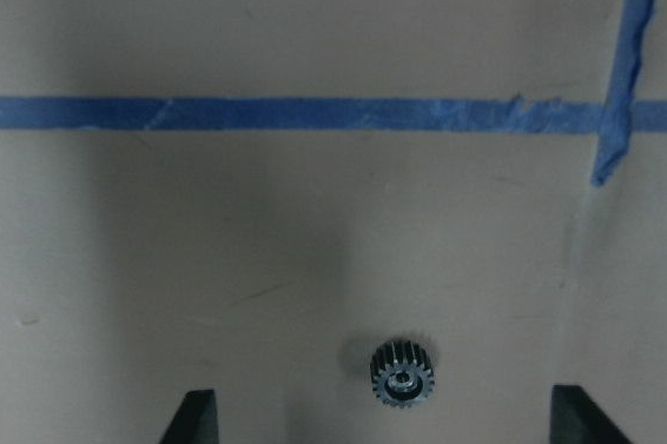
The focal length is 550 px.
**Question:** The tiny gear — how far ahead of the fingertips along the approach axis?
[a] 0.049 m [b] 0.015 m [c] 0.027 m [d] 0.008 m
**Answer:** c

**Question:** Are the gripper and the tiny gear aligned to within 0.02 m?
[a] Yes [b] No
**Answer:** a

